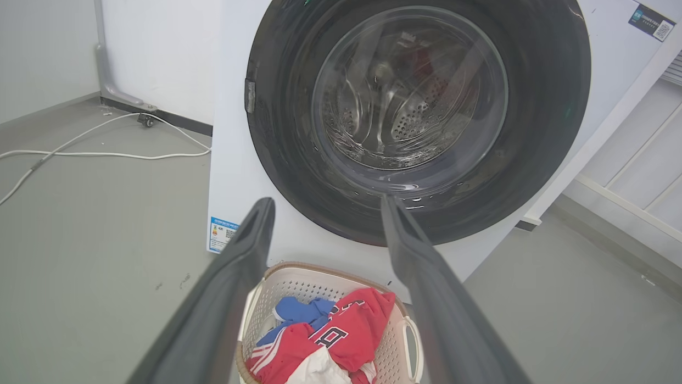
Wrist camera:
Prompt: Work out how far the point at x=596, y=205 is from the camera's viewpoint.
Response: The camera is 58.0 in from the point at x=596, y=205.

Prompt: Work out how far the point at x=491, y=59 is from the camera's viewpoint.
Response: The camera is 14.7 in from the point at x=491, y=59.

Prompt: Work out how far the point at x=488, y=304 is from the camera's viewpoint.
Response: The camera is 32.5 in from the point at x=488, y=304.

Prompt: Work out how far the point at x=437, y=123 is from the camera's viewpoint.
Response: The camera is 18.7 in from the point at x=437, y=123.

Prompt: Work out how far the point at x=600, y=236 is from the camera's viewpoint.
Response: The camera is 57.9 in from the point at x=600, y=236.

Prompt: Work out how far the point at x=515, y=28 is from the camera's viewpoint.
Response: The camera is 13.1 in from the point at x=515, y=28.

